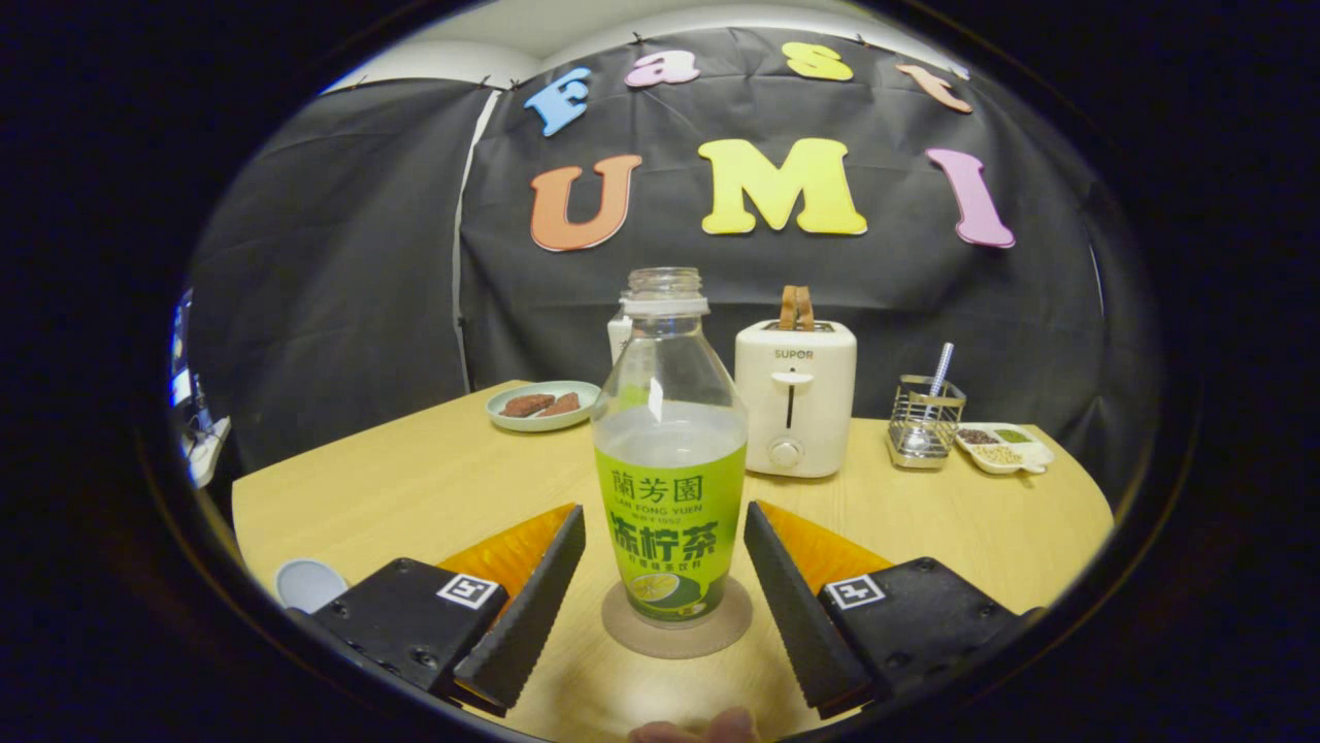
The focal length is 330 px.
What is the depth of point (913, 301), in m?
0.464
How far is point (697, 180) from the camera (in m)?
0.558
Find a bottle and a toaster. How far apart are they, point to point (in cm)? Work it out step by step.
Bottle: at (666, 411), depth ≈ 11.6 cm
Toaster: at (795, 364), depth ≈ 30.0 cm
Offset across the image ≈ 12.4 cm
Depth offset = 30.0 − 11.6 = 18.4 cm
Distance = √(offset across the image² + depth offset²) = √(12.4² + 18.4²) = 22.2 cm
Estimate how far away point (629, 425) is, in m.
0.117
